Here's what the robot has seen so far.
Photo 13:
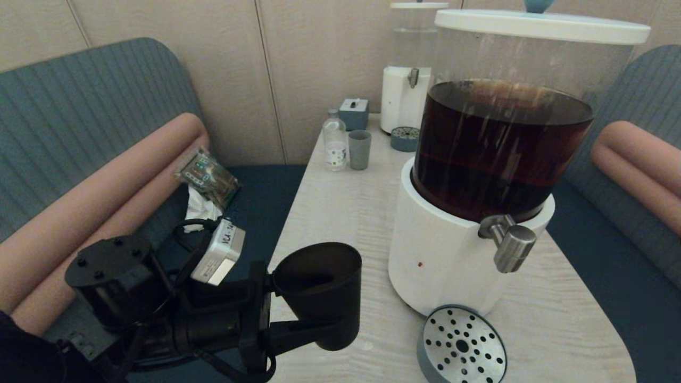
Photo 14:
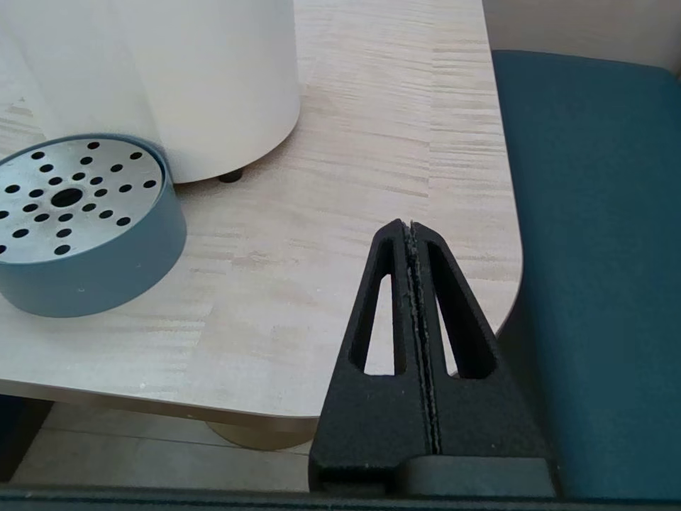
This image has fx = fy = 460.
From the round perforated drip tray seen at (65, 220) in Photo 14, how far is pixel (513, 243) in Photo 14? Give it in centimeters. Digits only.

28.5

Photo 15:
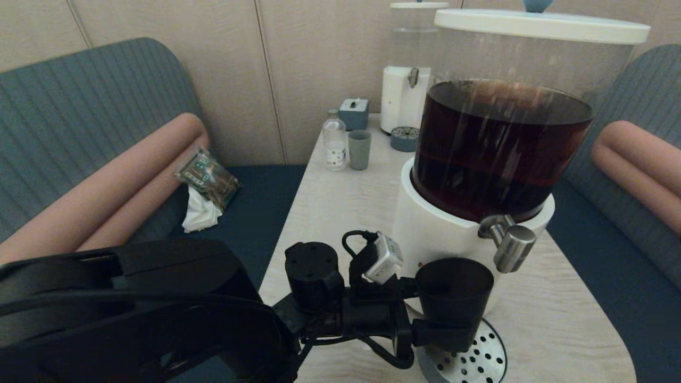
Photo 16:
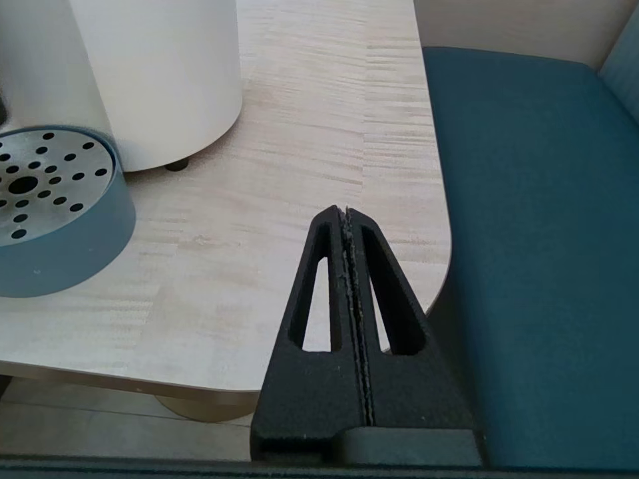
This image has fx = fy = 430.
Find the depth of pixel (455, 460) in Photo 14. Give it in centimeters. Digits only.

6.5

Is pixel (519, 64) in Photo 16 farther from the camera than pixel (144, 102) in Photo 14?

Yes

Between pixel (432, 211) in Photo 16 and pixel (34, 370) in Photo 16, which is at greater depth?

pixel (432, 211) in Photo 16

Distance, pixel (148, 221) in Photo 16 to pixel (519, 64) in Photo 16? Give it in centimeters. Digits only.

102.9

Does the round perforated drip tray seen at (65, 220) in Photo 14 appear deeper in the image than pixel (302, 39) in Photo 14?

No

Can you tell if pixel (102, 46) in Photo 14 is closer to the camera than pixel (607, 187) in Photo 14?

Yes

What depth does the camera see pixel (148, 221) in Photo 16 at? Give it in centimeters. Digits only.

31.2

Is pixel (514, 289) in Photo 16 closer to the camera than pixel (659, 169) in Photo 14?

Yes

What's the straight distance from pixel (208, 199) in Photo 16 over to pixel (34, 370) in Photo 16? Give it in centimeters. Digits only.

16.3

